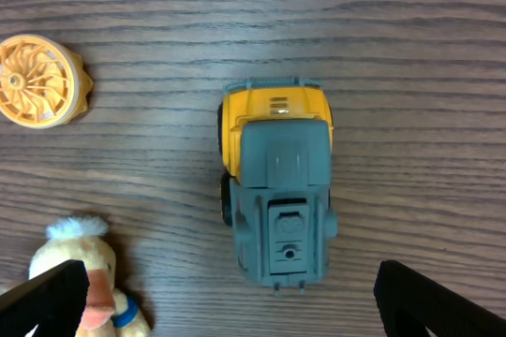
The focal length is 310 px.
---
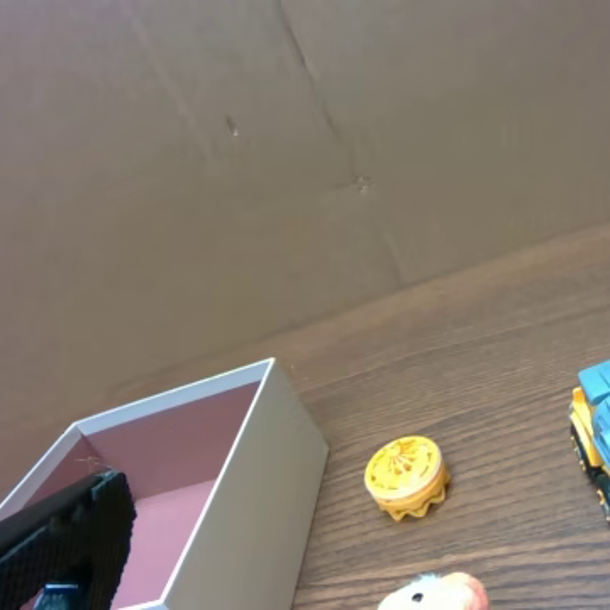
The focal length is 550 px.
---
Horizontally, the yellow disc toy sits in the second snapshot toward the right.
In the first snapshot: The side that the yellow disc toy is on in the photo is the left.
